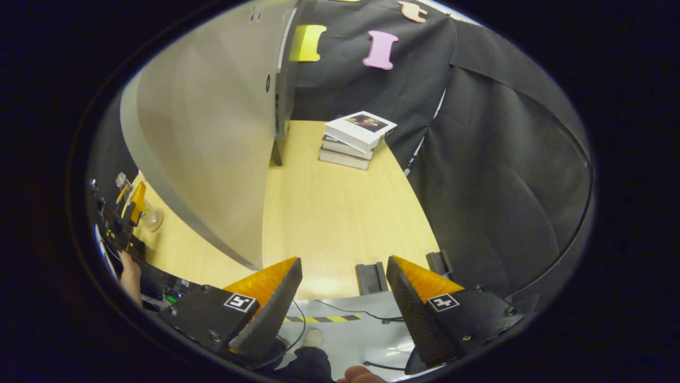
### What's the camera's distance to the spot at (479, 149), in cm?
61.5

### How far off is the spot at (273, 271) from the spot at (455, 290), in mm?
135

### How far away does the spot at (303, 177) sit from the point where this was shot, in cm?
48.5

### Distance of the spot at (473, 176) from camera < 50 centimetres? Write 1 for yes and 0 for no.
0

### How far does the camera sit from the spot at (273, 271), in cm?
11.7

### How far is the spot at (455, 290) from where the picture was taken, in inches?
3.0

